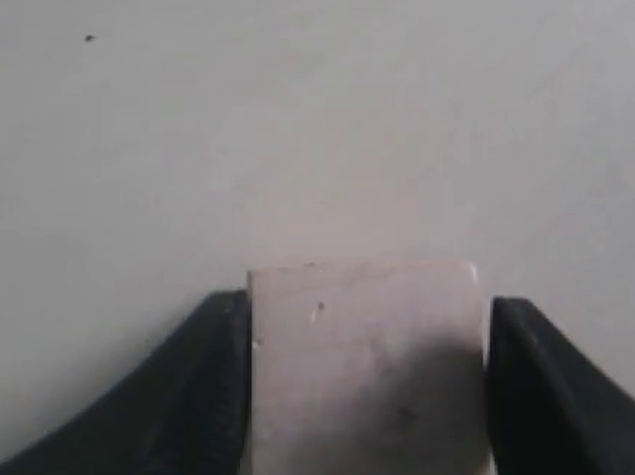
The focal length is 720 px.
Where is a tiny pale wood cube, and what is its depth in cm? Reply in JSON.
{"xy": [403, 320], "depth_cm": 10.4}
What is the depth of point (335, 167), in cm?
17.3
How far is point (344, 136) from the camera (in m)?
0.175
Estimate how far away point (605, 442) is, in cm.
7.6
